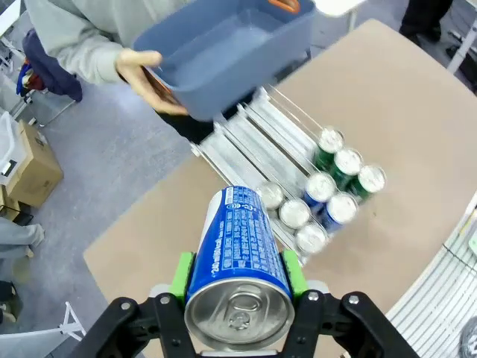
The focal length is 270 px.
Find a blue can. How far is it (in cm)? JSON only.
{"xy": [236, 257], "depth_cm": 11.3}
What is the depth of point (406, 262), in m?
0.500
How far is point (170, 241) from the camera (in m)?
0.603
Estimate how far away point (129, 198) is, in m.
1.655
